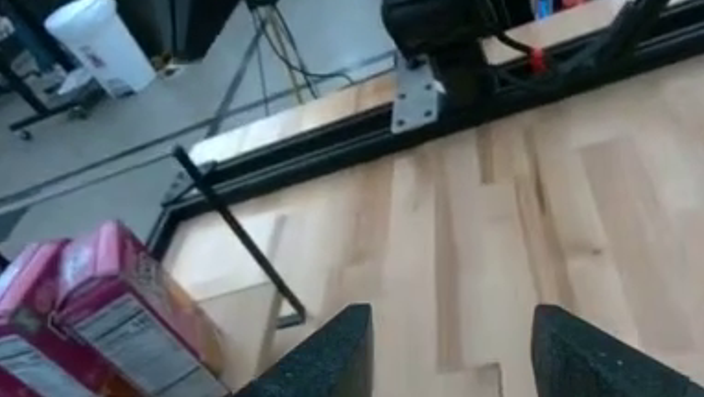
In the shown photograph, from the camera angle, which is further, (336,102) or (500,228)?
(336,102)

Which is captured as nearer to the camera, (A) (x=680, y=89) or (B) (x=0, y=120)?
(A) (x=680, y=89)

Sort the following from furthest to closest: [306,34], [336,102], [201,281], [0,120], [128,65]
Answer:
[0,120], [128,65], [306,34], [336,102], [201,281]

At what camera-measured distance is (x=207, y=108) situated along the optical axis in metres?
3.373

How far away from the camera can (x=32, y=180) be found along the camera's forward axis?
3.693 m

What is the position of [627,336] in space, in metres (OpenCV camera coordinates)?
(0.169, 0.085, 0.349)

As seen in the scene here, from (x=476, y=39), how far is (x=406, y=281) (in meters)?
0.244

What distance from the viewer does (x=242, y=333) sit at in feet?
1.455

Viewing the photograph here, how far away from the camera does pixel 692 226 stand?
38.7 cm

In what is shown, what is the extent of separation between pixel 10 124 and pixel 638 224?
16.809 feet

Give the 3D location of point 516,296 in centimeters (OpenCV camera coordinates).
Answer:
(11.7, 6.9, 41.1)

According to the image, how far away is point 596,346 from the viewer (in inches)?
3.24

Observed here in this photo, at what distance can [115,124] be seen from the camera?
150.32 inches

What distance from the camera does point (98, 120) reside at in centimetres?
398.8

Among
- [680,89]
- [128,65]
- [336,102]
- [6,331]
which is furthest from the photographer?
[128,65]

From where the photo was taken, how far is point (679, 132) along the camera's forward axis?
1.506 feet

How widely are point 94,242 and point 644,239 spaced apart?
35.7cm

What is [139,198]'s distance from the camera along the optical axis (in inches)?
115.53

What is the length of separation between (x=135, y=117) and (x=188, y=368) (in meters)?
3.621

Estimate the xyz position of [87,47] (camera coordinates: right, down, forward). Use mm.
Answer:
(-1704, -974, 4048)

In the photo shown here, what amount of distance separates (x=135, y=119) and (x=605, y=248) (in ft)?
11.991

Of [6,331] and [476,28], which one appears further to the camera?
[476,28]

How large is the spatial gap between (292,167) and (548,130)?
274 mm
